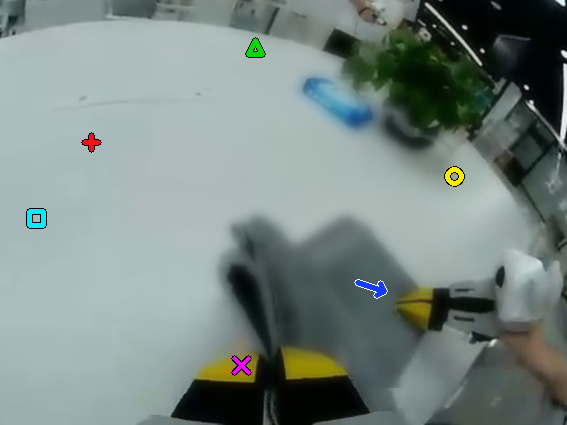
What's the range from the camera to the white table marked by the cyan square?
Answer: 18.9 cm
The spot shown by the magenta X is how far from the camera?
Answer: 8.8 cm
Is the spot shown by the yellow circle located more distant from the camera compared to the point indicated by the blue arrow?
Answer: yes
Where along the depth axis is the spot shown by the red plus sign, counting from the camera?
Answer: 27.6 cm
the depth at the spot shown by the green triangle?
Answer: 73.7 cm
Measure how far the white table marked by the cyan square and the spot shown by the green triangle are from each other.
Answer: 77.2 cm
